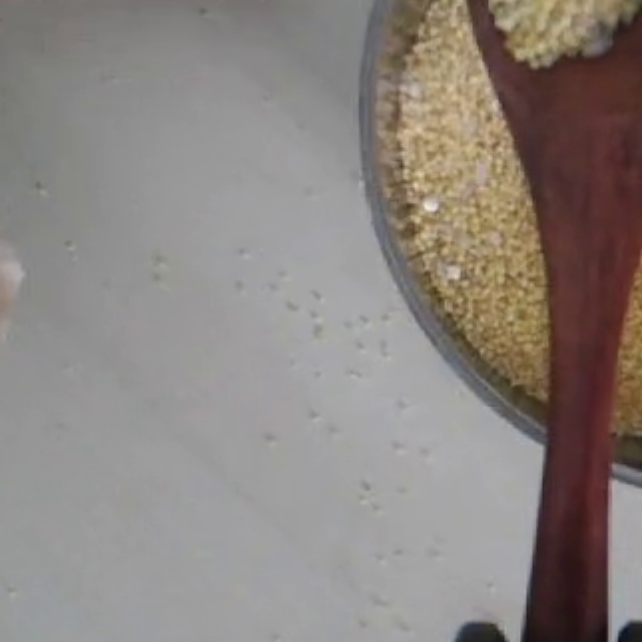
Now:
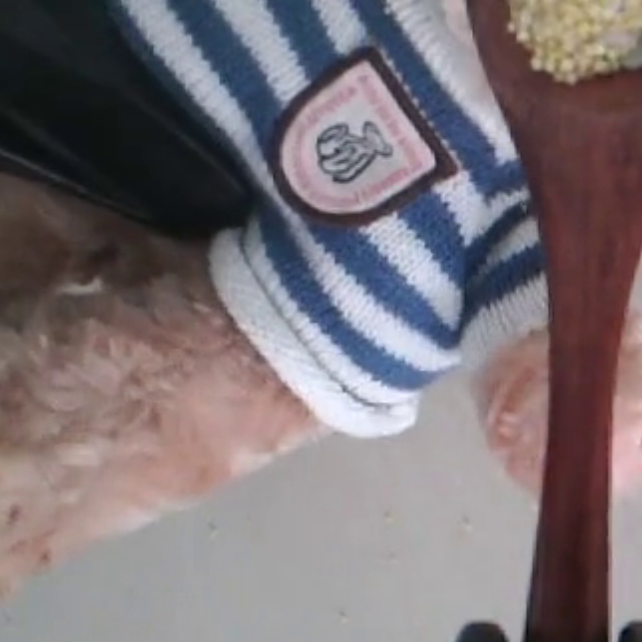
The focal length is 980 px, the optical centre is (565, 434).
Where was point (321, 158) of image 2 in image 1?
out of view
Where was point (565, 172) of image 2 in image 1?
moved
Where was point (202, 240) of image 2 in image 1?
out of view
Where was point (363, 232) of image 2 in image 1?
out of view
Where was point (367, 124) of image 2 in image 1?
out of view
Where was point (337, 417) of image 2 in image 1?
out of view
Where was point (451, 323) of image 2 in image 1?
out of view
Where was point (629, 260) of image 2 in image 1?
moved
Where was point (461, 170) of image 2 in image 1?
out of view
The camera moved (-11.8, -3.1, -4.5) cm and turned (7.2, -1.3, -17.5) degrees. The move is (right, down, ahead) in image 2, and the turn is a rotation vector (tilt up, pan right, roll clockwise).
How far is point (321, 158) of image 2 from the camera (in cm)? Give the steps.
Same point in image 1: out of view, so can't triangulate
Depth ≈ 22.5 cm
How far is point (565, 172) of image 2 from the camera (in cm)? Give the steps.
Same point in image 1: it moved, so can't triangulate
Depth ≈ 11.8 cm
